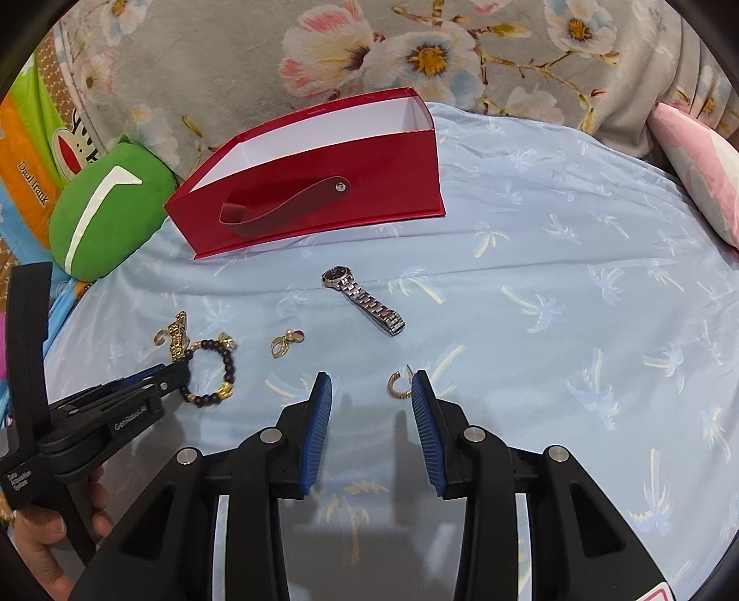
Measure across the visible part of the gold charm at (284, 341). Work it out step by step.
Physical size ≈ 2.8 cm
Edge pixels: (271, 352), (301, 330)
Size in pixels = √((301 − 271)² + (352 − 330)²) = 37 px
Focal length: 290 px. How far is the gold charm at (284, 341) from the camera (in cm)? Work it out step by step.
Depth = focal length × physical size ÷ size in pixels = 290 × 2.8 ÷ 37 = 21.9 cm
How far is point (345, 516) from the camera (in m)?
0.116
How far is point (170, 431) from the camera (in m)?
0.161
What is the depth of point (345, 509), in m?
0.118
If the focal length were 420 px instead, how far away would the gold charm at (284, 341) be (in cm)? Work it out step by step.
Depth = focal length × physical size ÷ size in pixels = 420 × 2.8 ÷ 37 = 31.8 cm
